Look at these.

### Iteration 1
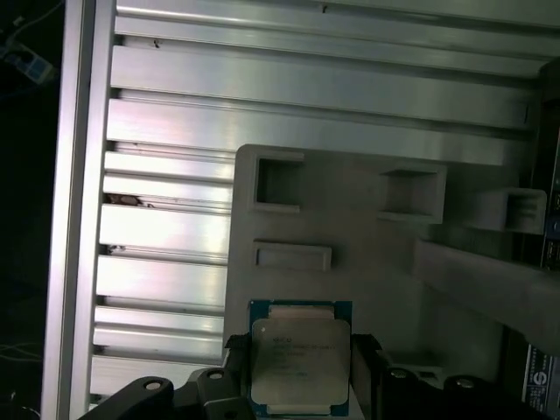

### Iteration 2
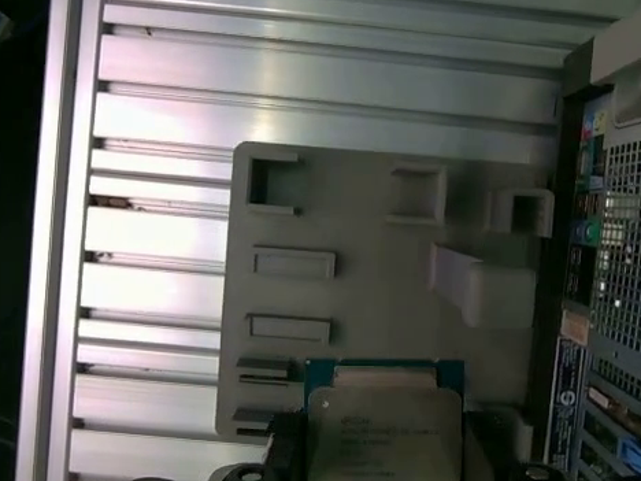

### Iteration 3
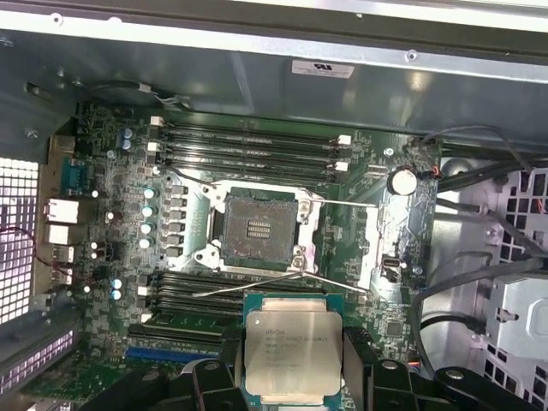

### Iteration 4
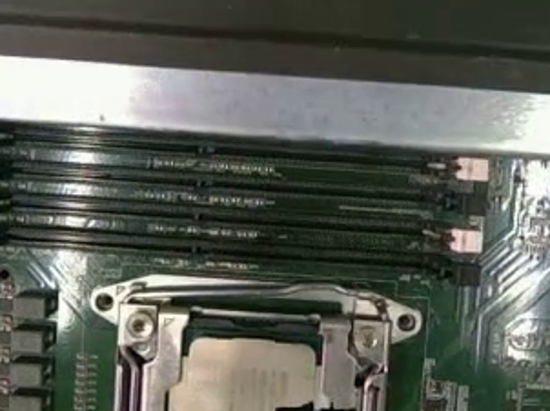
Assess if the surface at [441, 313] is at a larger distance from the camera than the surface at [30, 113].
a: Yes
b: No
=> a: Yes
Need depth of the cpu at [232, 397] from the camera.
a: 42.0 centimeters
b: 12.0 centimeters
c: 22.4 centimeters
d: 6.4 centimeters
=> c: 22.4 centimeters
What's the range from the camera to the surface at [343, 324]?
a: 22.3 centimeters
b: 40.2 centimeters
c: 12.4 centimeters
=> a: 22.3 centimeters
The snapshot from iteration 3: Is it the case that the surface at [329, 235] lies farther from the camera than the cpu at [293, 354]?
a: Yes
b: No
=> a: Yes
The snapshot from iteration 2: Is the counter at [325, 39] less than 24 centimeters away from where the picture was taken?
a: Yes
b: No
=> b: No
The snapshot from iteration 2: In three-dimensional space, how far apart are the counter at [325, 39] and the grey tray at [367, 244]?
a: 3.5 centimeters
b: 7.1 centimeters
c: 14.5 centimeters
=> c: 14.5 centimeters
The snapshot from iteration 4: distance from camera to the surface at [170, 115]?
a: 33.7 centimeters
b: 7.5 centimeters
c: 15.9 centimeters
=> b: 7.5 centimeters
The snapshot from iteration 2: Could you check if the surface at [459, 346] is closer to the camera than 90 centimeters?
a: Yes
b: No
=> a: Yes
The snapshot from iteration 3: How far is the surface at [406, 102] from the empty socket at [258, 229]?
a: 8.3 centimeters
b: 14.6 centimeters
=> b: 14.6 centimeters
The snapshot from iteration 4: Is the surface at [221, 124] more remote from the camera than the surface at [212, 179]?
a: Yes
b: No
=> b: No
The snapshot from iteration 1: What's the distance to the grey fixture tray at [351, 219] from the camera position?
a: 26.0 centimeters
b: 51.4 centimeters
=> a: 26.0 centimeters
